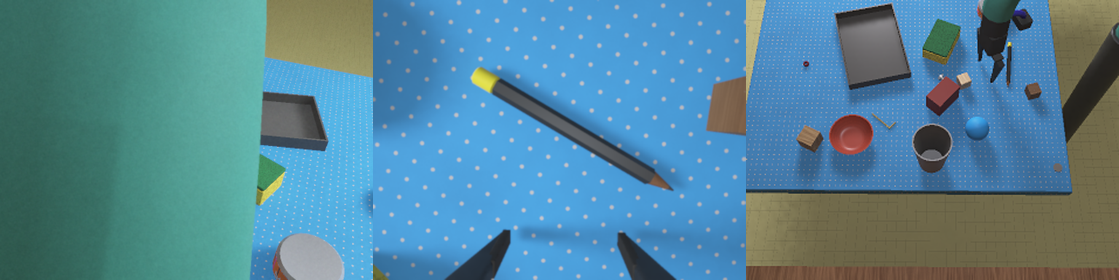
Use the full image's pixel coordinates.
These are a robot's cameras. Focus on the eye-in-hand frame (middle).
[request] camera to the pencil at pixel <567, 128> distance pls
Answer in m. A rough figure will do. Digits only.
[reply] 0.15
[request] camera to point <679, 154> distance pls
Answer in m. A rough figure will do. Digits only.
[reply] 0.16
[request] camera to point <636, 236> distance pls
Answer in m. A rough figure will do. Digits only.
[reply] 0.16
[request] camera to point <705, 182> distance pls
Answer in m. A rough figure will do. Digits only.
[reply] 0.16
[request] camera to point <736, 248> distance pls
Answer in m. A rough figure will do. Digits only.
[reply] 0.16
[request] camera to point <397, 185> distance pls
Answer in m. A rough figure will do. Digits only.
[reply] 0.16
